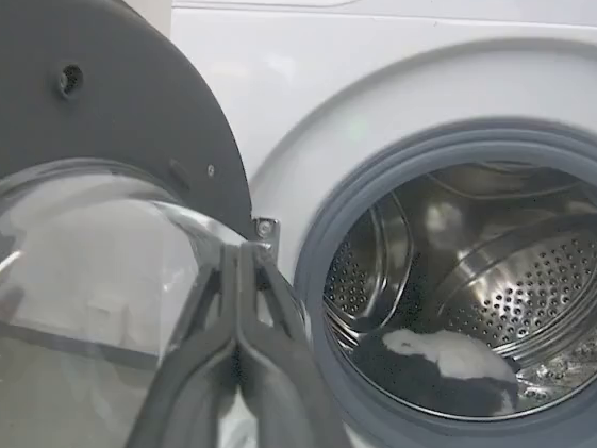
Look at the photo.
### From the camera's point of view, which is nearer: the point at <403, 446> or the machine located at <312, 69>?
machine located at <312, 69>

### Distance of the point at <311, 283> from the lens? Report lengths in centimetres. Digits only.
49

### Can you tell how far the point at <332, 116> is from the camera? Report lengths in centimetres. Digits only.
45

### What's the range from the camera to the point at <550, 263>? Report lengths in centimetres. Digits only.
75

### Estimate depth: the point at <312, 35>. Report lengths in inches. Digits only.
17

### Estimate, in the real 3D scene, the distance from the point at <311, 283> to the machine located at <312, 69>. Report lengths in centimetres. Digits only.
19

